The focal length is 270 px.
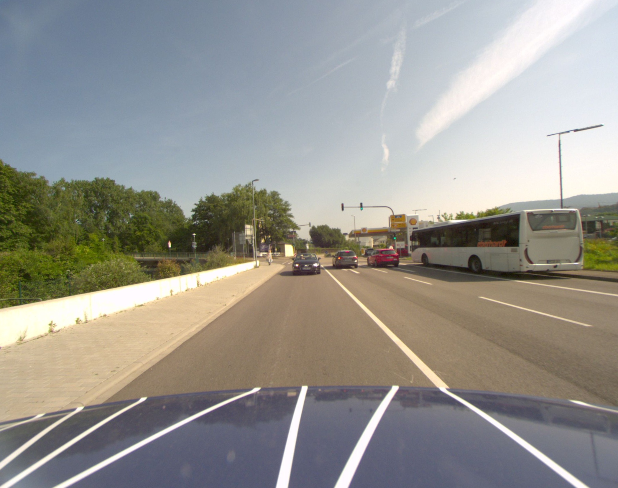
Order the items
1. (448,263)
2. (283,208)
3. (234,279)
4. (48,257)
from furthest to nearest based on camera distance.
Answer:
1. (283,208)
2. (48,257)
3. (448,263)
4. (234,279)

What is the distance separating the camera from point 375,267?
22.6 m

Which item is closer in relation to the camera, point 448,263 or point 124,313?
point 124,313

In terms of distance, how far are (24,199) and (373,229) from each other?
60.3 metres

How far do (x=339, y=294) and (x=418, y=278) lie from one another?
6.66 m

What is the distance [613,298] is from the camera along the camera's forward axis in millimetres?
7980

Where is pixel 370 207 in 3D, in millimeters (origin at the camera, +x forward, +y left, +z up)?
(32320, -7263, 4350)

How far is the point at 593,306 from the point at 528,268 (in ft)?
15.3

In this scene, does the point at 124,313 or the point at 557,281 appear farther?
the point at 557,281

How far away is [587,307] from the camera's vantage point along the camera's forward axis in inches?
272

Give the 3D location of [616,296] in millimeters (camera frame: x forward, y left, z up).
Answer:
(8211, -9292, -1588)

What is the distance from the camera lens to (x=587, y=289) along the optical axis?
9.37 metres

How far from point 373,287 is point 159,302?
8119 millimetres

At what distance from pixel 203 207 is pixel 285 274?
53184mm

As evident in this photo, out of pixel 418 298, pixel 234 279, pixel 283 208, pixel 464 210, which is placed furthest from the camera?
pixel 283 208

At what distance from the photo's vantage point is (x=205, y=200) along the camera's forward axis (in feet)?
219

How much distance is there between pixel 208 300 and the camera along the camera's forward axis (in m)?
8.75

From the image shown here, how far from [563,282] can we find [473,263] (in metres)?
3.87

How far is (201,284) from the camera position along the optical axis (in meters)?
12.1

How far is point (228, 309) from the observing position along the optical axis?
781 centimetres

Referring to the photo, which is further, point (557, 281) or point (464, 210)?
point (464, 210)

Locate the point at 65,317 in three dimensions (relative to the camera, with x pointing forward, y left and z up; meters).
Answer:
(5.51, 5.13, -1.54)

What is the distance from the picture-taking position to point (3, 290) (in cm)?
1516
